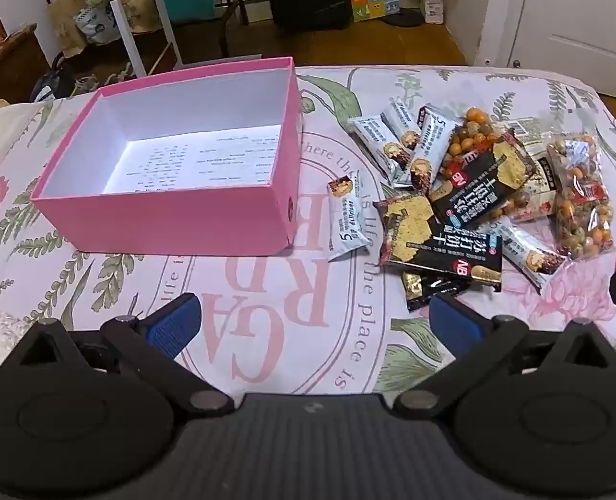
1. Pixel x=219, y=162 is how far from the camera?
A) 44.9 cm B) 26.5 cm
A)
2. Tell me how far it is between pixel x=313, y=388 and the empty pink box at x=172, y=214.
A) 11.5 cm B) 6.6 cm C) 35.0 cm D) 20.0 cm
D)
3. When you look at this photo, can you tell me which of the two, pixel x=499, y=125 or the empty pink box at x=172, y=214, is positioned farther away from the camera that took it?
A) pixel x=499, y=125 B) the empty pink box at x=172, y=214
A)
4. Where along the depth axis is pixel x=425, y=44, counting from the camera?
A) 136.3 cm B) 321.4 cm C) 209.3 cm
A)
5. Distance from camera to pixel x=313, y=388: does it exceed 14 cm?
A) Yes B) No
A)
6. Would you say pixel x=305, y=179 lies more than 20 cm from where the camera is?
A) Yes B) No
A)
